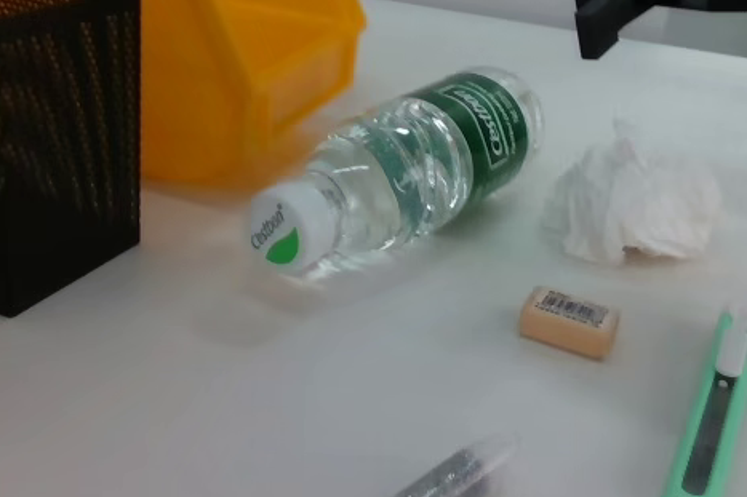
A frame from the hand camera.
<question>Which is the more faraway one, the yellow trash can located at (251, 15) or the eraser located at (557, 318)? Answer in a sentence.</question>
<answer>Of the yellow trash can located at (251, 15) and the eraser located at (557, 318), the camera is farther from the yellow trash can.</answer>
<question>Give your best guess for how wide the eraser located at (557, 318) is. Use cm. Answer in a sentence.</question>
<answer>To fit around the eraser located at (557, 318), the fingers should spread 2.0 cm.</answer>
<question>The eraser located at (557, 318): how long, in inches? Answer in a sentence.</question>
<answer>The object referred to as the eraser located at (557, 318) is roughly 1.3 in long.</answer>
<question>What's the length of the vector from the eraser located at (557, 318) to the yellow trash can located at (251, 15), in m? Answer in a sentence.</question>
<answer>As the crow flies, the eraser located at (557, 318) to the yellow trash can located at (251, 15) is 0.262 m.</answer>
